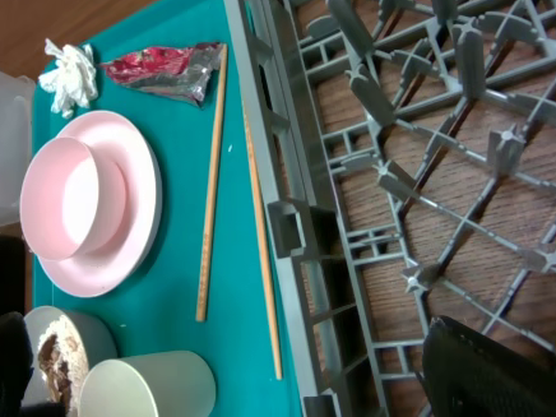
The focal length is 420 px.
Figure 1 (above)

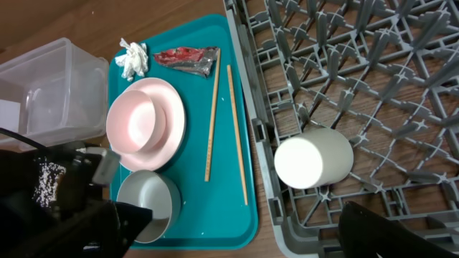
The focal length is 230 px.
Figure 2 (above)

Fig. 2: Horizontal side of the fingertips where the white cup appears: right
